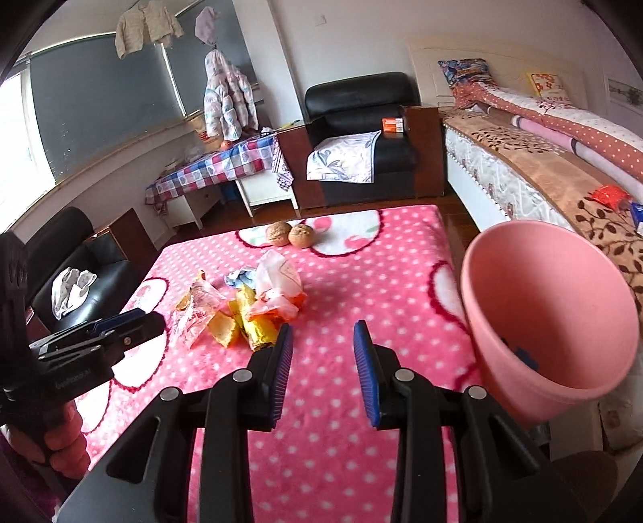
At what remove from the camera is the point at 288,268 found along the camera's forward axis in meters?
0.253

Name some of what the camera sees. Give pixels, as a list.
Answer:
- pink bin [563,302]

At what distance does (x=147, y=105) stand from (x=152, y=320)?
2529 millimetres

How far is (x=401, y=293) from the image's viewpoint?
240 mm

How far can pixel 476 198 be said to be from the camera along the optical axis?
2.800ft

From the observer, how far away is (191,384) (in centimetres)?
20.8

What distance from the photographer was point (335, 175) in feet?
4.300

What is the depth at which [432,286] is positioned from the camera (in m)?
0.226

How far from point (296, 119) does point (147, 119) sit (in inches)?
55.73

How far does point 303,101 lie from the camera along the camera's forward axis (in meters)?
1.679

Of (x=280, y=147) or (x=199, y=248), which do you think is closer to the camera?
(x=199, y=248)

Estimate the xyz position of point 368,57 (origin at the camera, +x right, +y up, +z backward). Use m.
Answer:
(0.351, 1.578, -1.368)

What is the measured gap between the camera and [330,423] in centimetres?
15.9

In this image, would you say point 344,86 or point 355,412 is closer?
point 355,412

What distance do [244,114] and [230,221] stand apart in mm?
841

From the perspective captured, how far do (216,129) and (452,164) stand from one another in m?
1.545

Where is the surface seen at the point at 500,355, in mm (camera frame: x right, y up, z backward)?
(121, -61, -128)

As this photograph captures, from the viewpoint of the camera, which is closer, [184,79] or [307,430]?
[307,430]
